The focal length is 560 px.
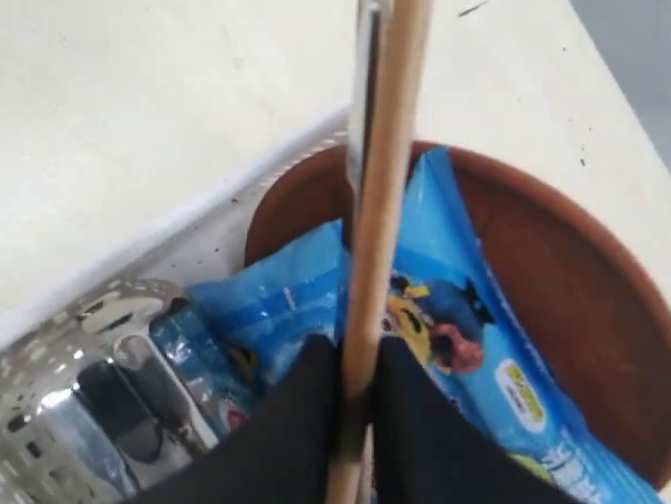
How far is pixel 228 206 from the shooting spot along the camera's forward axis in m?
0.230

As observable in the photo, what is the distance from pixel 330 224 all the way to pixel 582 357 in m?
0.077

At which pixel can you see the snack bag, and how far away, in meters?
(496,367), 0.140 meters

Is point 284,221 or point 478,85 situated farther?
point 478,85

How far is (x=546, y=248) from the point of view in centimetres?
14.2

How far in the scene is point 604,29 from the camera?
67.5 centimetres

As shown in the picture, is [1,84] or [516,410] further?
[1,84]

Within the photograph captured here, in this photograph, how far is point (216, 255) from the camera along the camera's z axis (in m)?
0.226

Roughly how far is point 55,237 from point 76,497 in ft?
0.301

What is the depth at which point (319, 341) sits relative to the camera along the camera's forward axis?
112mm

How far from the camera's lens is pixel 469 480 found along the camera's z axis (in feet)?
0.217

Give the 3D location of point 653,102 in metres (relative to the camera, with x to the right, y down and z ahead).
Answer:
(0.400, -0.189, 0.708)

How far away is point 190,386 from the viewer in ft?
0.523

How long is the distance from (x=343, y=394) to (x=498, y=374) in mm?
64

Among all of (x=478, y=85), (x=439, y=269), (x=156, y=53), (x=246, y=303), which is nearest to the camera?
(x=439, y=269)

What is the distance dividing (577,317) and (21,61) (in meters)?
0.199

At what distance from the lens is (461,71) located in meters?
0.291

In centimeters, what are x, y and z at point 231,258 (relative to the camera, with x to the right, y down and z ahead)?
(-4.2, 0.3, 22.8)

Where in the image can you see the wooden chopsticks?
(389, 156)
